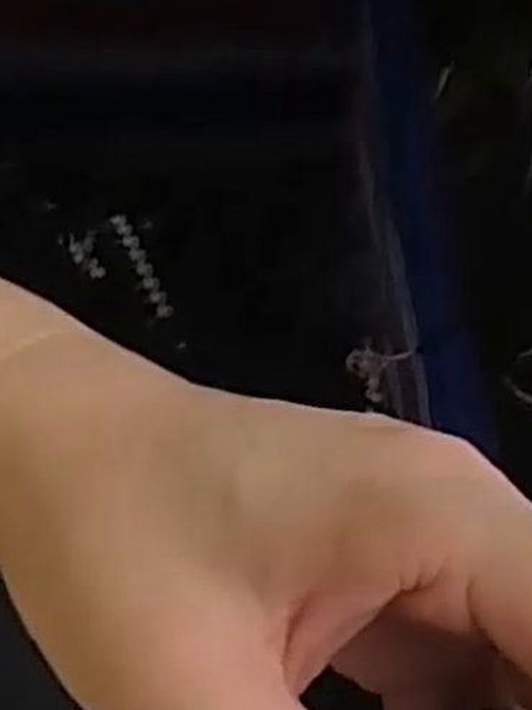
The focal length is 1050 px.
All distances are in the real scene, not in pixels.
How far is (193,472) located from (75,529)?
0.061 ft

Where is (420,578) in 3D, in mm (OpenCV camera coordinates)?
(21, 31, 144)

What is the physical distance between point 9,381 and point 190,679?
0.065 metres

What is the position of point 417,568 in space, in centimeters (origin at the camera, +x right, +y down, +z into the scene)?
(2.1, 2.9, 14.4)

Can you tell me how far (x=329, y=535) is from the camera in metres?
0.148

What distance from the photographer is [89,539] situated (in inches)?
6.04

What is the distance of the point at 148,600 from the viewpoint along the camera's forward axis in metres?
0.147

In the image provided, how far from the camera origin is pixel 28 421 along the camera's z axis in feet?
0.570

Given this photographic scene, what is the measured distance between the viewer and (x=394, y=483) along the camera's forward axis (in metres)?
0.148

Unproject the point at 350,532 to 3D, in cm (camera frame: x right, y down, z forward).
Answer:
(1.2, 2.5, 14.7)

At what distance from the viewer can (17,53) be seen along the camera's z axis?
1.014 meters

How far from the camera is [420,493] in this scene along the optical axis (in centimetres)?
14.7

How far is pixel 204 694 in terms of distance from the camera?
141 mm

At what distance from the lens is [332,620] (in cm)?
14.8

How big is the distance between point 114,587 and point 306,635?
0.028 metres

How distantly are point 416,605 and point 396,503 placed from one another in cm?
1.4
